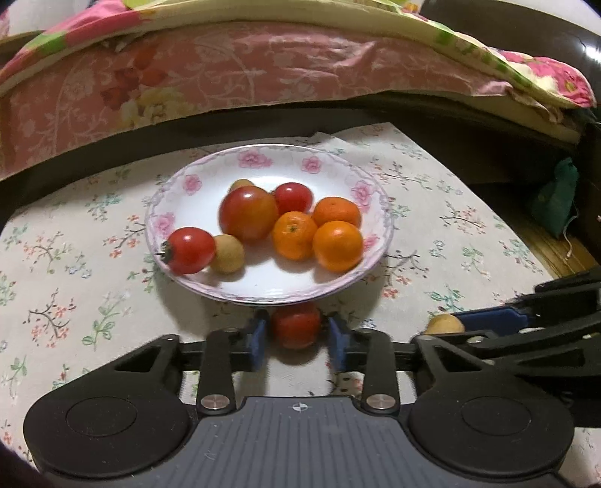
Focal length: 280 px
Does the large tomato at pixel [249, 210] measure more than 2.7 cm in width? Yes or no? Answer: yes
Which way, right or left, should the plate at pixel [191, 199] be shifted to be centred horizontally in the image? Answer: right
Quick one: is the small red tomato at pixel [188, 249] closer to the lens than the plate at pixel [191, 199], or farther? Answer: closer
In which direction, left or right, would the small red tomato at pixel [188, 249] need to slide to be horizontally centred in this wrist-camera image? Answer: right
